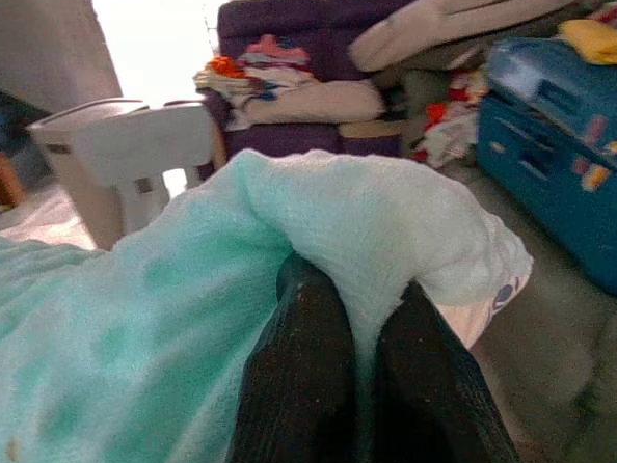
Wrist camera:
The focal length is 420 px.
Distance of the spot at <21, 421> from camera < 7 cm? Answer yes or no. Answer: No
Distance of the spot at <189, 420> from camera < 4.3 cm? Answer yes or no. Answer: No
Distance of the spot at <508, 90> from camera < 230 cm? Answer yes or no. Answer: Yes
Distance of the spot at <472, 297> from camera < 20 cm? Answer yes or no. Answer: Yes
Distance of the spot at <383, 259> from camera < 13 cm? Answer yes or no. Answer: Yes
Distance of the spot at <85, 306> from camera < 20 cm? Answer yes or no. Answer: Yes
